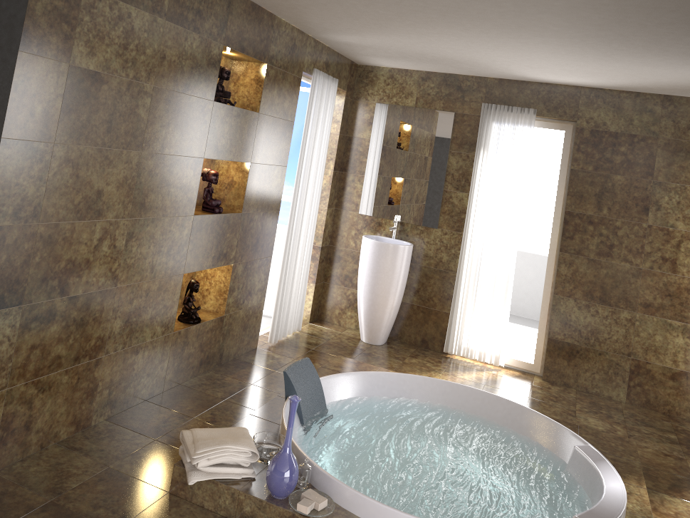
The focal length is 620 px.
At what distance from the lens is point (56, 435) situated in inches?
127

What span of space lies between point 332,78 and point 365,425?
9.29 ft

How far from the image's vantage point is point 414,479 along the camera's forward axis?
10.9 ft

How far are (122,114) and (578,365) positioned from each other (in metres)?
4.17

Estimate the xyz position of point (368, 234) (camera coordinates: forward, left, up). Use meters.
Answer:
(5.94, -0.22, 0.23)

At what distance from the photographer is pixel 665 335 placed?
16.9 ft

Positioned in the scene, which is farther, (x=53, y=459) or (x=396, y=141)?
(x=396, y=141)

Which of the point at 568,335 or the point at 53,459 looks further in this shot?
the point at 568,335

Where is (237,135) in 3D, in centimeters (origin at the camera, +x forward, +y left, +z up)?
(406, 72, 81)

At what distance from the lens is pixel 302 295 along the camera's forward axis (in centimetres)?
558

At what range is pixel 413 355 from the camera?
18.4 feet

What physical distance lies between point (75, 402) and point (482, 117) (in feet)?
12.7

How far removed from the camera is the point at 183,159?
3570mm

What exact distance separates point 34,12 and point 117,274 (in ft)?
4.68

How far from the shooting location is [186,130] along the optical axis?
3523 mm

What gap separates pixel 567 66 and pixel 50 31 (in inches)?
139

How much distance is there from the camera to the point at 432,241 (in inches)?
225

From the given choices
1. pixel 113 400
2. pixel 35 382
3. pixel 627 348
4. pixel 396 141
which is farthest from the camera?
pixel 396 141

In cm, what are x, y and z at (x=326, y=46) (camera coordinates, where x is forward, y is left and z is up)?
(504, 16, 179)

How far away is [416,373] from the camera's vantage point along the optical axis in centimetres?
514

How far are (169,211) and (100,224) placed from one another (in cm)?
54

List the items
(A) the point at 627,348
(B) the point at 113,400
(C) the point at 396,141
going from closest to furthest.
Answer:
(B) the point at 113,400
(A) the point at 627,348
(C) the point at 396,141

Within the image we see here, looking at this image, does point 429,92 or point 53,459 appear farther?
point 429,92
